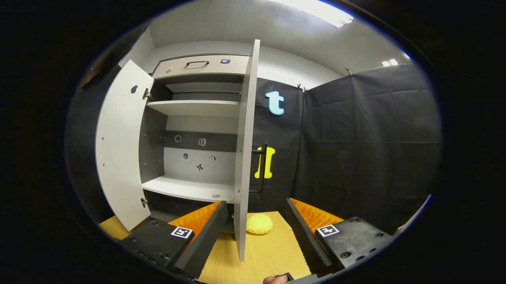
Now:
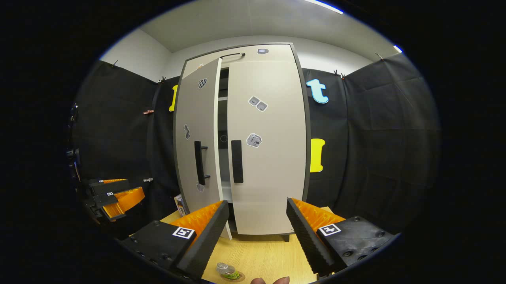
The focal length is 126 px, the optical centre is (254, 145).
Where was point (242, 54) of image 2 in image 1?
[207, 62]
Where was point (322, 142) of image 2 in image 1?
[272, 150]
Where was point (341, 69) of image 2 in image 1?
[306, 83]
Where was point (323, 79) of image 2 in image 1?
[284, 92]
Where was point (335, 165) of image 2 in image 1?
[284, 172]
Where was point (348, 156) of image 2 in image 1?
[298, 164]
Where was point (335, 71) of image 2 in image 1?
[298, 85]
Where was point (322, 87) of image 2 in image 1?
[280, 99]
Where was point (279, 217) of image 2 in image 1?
hidden
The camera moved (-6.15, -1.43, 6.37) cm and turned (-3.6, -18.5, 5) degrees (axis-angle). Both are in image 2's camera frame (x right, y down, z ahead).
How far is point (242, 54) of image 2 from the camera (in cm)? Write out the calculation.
In image 1: (207, 62)
Lens distortion: too large to triangulate
Depth by eye ~ 40.2 cm
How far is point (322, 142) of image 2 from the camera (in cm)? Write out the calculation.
In image 1: (272, 150)
Lens distortion: too large to triangulate
Depth by eye ~ 95.4 cm
